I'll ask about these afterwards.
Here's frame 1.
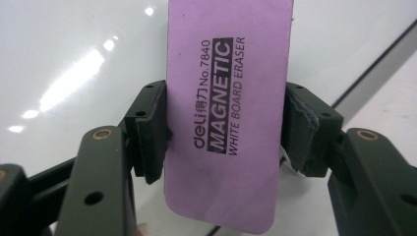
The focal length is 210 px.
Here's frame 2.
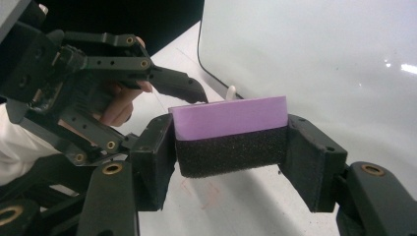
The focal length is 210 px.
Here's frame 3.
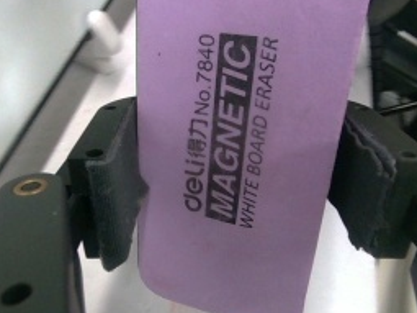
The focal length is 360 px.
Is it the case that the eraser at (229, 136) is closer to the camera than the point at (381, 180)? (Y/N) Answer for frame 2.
N

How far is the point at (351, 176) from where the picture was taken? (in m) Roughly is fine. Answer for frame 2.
Approx. 0.06 metres

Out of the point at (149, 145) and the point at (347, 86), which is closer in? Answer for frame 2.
The point at (149, 145)

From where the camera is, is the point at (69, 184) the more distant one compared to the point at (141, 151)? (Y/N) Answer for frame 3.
N

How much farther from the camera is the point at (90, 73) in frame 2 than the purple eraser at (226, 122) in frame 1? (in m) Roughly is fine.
0.06 metres

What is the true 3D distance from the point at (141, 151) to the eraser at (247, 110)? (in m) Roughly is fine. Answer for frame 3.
Approx. 0.03 metres

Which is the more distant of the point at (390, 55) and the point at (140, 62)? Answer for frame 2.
The point at (140, 62)

